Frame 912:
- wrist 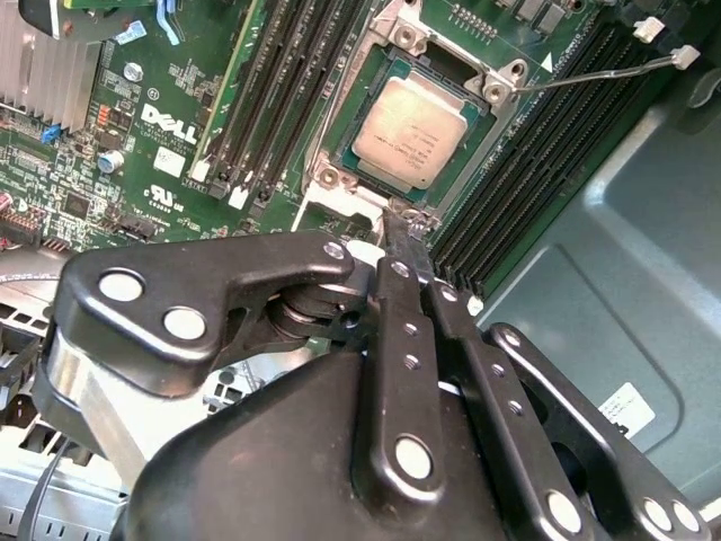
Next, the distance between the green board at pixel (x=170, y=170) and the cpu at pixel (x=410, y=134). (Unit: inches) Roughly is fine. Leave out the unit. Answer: 5
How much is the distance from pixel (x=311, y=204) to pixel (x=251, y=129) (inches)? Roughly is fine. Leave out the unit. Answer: 2
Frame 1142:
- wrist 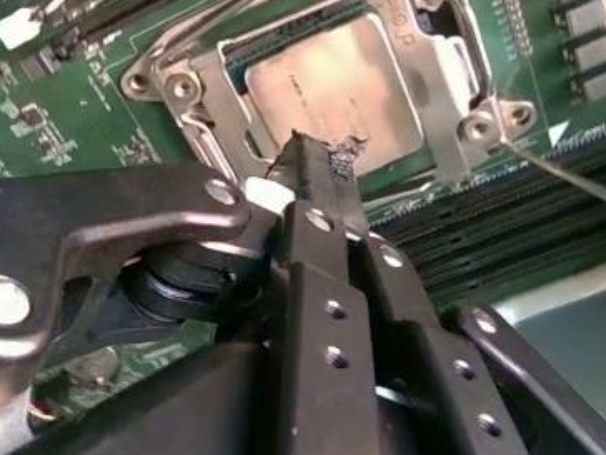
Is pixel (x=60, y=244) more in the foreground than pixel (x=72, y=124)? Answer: Yep.
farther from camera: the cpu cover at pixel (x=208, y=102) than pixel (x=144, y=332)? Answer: Yep.
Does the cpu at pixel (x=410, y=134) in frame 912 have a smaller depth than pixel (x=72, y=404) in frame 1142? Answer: Yep.
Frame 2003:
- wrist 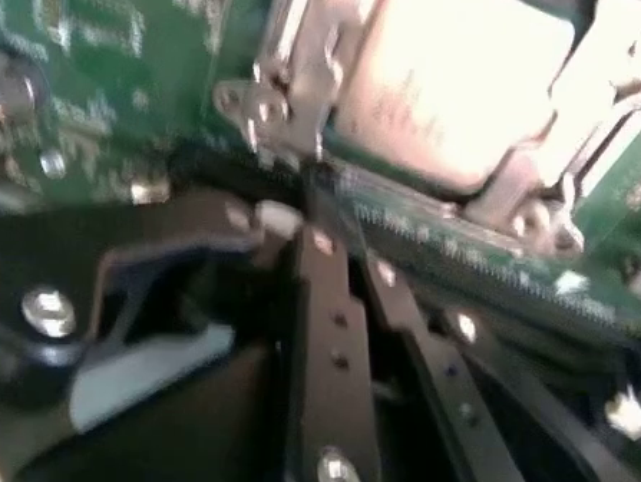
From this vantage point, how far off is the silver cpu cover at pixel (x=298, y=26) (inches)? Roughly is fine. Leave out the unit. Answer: 5
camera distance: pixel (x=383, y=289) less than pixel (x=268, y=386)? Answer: Nope.
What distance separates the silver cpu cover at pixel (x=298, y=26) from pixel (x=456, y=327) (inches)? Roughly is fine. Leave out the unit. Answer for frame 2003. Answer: 3
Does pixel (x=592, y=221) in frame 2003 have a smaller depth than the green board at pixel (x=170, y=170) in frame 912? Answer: Yep.
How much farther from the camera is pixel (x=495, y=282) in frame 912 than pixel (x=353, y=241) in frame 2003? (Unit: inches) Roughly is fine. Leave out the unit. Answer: 5
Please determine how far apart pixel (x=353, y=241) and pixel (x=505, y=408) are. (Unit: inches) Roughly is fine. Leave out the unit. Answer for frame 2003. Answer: 2
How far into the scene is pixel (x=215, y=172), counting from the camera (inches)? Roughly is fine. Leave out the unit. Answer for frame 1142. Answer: 5
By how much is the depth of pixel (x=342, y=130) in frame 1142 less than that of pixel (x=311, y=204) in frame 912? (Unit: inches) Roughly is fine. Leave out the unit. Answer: 2
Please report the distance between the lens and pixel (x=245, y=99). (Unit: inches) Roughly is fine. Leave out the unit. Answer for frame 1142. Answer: 7
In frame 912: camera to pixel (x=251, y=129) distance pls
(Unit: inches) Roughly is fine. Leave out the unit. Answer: 8
